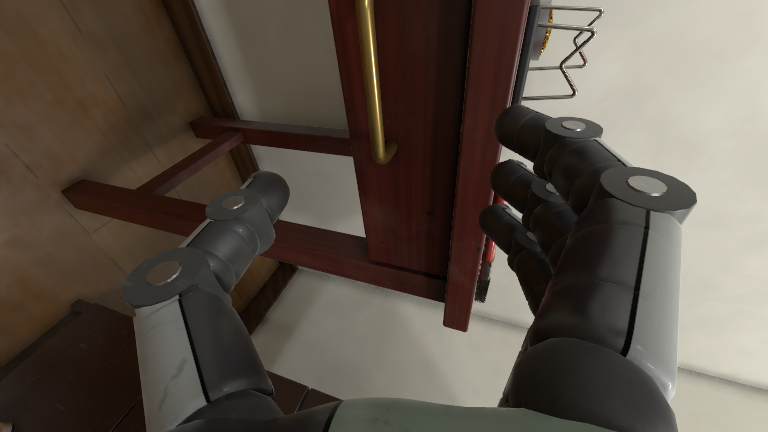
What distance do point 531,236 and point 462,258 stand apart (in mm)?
154

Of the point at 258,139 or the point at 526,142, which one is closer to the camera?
the point at 526,142

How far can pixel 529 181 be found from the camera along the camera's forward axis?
0.377 feet

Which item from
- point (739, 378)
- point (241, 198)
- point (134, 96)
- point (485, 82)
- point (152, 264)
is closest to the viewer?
point (152, 264)

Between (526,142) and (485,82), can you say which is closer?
(526,142)

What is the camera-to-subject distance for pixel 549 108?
537mm

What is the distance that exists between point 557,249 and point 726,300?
889 millimetres

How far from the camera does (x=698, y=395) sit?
0.77 m

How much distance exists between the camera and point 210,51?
2.266ft

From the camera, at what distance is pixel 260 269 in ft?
3.60

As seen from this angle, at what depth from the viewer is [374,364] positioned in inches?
35.04

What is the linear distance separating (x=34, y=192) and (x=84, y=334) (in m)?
0.25

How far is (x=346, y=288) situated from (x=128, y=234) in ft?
2.10

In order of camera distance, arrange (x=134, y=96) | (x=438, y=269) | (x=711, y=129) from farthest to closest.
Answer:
(x=134, y=96), (x=711, y=129), (x=438, y=269)

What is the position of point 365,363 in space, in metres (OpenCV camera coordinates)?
(-0.053, 0.426, 0.894)

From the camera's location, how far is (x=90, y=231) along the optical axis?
0.60 meters

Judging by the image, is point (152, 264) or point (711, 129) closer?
point (152, 264)

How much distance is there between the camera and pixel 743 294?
0.63 m

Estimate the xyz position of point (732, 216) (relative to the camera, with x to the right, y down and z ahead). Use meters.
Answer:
(0.614, 0.001, 0.545)

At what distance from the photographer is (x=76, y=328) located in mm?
528

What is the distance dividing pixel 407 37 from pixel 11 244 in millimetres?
713

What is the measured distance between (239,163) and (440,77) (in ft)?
2.72

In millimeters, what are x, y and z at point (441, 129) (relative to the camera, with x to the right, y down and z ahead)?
(43, -64, 230)
